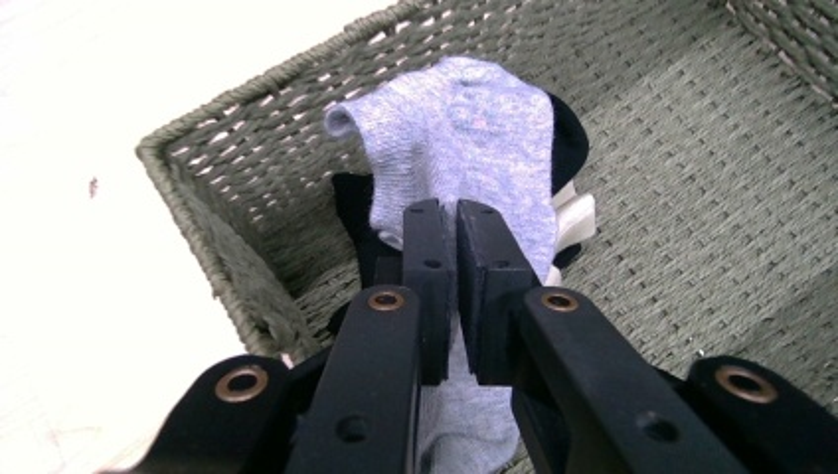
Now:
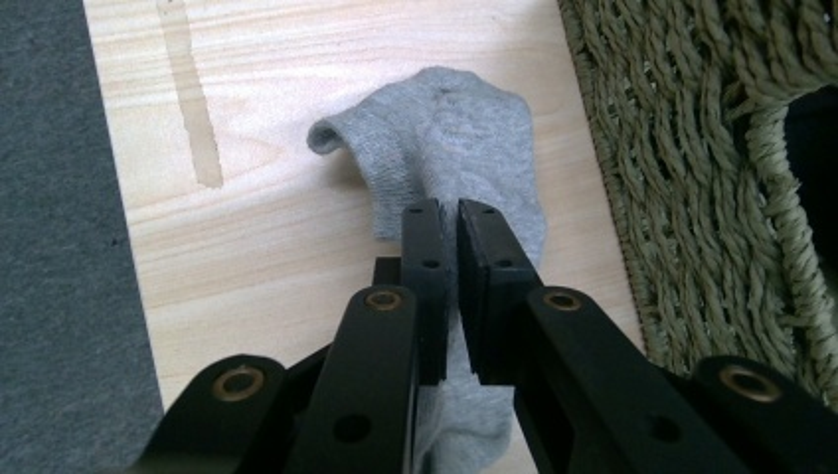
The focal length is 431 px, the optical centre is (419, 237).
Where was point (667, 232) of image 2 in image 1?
hidden
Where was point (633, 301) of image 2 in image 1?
hidden
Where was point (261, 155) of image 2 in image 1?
[89, 437]
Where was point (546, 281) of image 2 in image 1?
hidden
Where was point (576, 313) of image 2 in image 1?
on the gripper
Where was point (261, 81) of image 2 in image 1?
[80, 386]
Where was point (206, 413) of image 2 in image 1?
on the gripper
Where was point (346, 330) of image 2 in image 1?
on the gripper
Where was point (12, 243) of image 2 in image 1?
out of view
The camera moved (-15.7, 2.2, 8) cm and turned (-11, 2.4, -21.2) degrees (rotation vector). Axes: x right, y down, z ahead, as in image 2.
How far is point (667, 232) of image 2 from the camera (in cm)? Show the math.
Match in image 1: hidden, so can't triangulate
Estimated depth: about 15.1 cm
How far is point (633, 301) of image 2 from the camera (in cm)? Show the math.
Match in image 1: hidden, so can't triangulate
Estimated depth: about 17.5 cm
